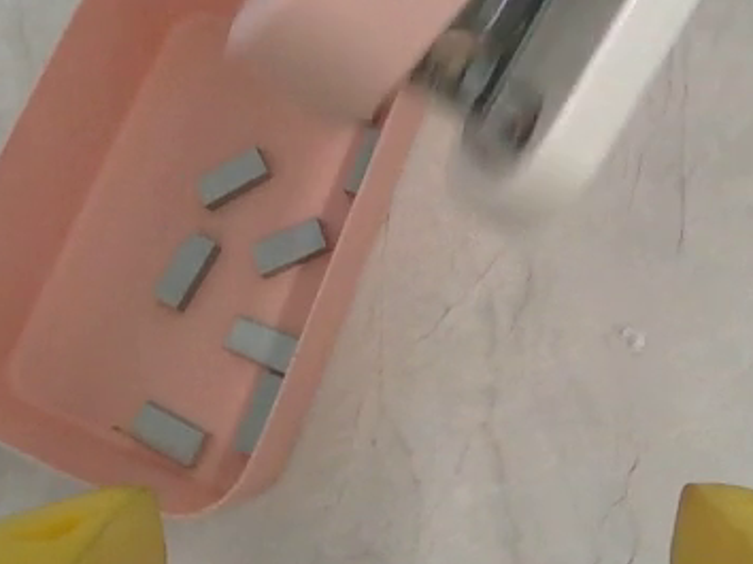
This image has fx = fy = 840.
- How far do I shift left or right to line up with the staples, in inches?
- left: 1.7 in
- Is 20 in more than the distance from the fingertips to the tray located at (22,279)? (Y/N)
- Y
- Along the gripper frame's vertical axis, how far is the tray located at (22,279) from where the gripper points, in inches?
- down: 3.2 in
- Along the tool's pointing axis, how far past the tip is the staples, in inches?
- 7.5 in
